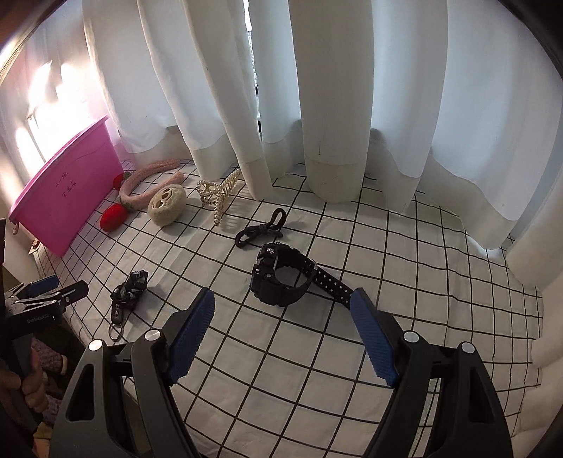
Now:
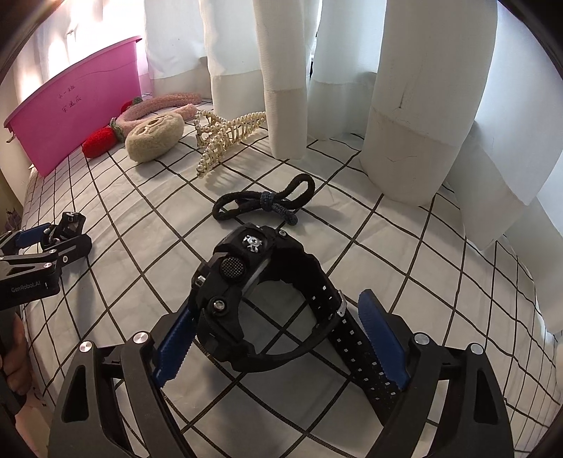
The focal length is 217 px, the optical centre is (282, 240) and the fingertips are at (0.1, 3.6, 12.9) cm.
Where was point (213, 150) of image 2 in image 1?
[219, 207]
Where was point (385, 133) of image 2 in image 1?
[316, 169]
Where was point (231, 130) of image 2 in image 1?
[223, 190]
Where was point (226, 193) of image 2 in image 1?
[238, 231]
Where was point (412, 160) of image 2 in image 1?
[335, 179]
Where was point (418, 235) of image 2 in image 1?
[353, 219]
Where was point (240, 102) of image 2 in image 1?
[216, 163]
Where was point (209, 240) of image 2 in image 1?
[240, 259]
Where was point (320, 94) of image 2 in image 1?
[271, 150]
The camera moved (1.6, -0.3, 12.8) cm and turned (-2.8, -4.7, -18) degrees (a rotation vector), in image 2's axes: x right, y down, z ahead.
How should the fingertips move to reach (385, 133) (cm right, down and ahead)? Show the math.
In image 1: (316, 169)
Lens distortion: too large to triangulate
Depth by eye ≈ 14.1 cm
Right of the camera ≈ 8.0 cm
Down from the camera ≈ -8.3 cm
Offset = (right, down, depth) - fingertips = (8.0, -8.3, 14.1) - (0.1, 3.6, 12.9) = (7.9, -11.9, 1.2) cm
Would closing now pinch that exact spot? no
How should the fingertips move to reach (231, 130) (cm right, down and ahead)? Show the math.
In image 1: (223, 190)
Lens distortion: too large to triangulate
Depth by eye ≈ 19.3 cm
Right of the camera ≈ -5.2 cm
Down from the camera ≈ -11.0 cm
Offset = (right, down, depth) - fingertips = (-5.2, -11.0, 19.3) - (0.1, 3.6, 12.9) = (-5.3, -14.6, 6.4) cm
Would closing now pinch that exact spot? no
